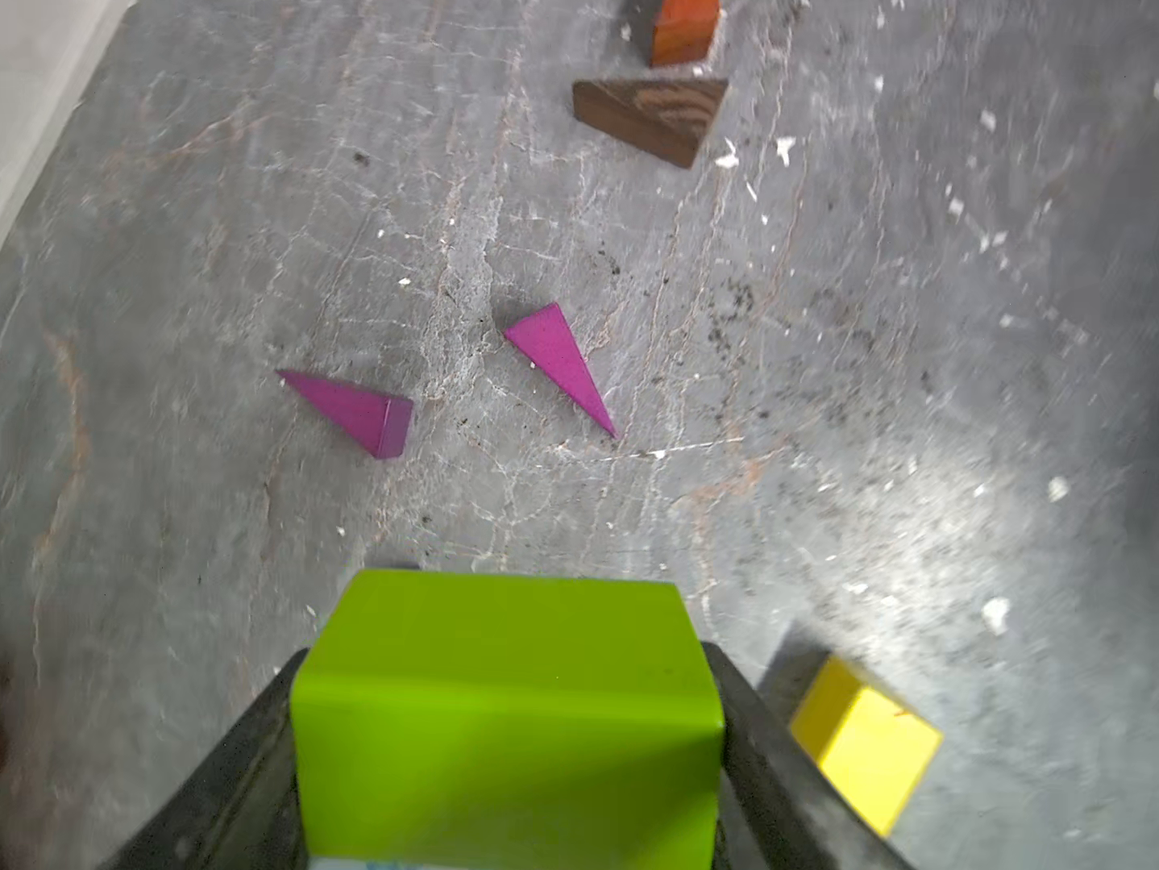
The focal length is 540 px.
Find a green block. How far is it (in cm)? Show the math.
Location: (509, 709)
Edges: (291, 712), (722, 736)
Span in the image = sqrt((722 - 291)^2 + (736 - 712)^2) = 432 px
Real span: about 6.0 cm
Depth = focal length * real span / span in the image = 540 * 6.0 / 432 = 7.5 cm
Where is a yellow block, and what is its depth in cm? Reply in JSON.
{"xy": [870, 743], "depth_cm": 19.3}
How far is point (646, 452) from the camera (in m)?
0.24
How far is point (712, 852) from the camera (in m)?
0.07
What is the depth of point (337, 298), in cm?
26.8
